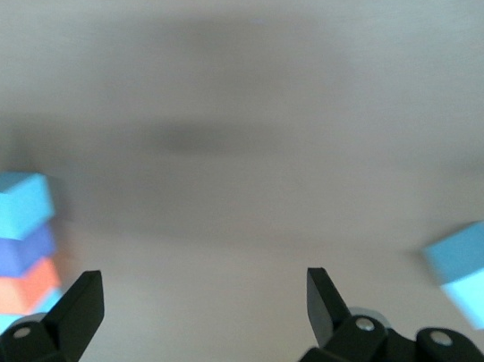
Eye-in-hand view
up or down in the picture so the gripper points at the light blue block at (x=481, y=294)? down
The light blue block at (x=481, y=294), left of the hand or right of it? right
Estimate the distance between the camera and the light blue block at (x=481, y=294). 12.3 in
